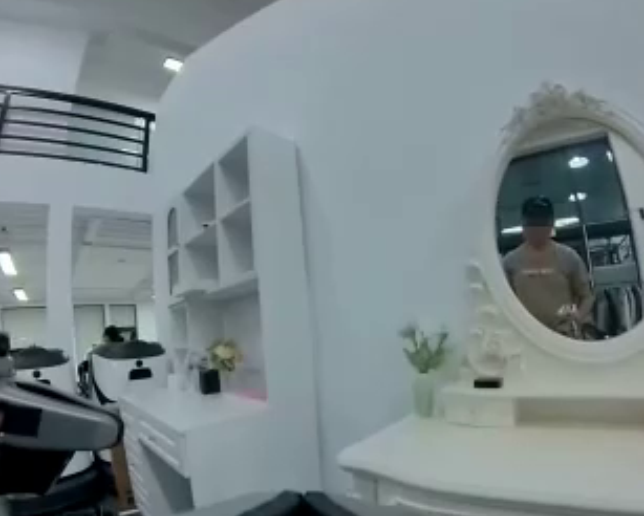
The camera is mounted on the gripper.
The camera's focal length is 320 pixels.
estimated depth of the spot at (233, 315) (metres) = 1.7
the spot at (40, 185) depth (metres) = 2.3
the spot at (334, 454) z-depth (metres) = 1.2
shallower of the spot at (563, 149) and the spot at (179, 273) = spot at (563, 149)
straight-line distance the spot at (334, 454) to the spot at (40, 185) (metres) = 3.3
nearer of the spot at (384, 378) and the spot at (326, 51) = spot at (384, 378)
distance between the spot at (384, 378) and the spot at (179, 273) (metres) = 1.3
